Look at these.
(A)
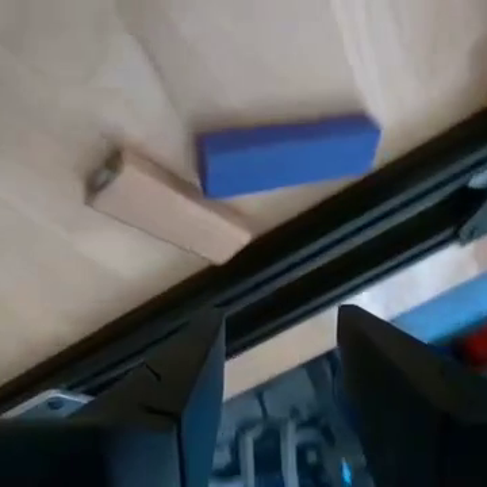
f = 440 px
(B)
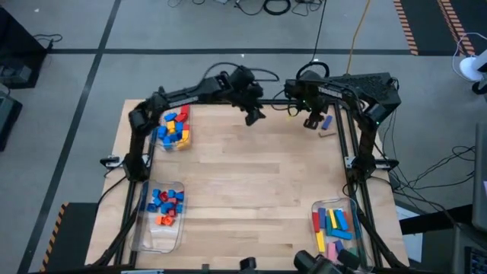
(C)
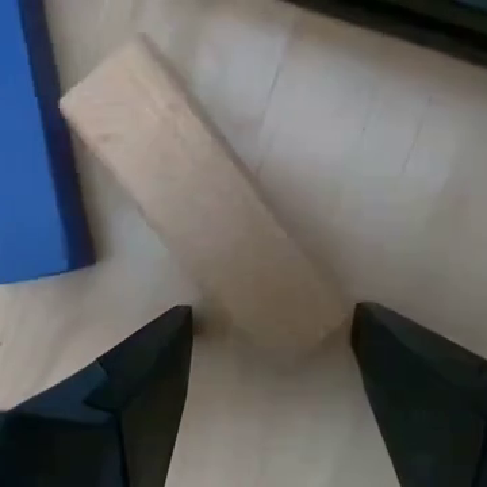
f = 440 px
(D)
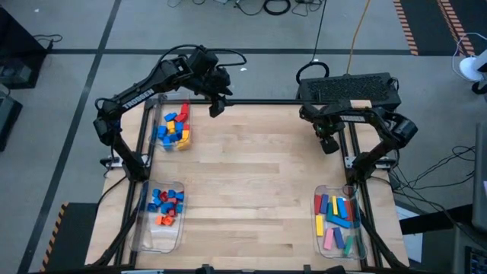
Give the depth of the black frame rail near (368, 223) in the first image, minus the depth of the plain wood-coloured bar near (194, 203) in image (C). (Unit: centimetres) 12.8 cm.
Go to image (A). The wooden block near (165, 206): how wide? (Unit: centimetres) 2.9 cm.
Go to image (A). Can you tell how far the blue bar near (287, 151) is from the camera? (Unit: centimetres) 17.7 cm.
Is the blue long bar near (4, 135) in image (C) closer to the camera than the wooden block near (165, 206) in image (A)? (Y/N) Y.
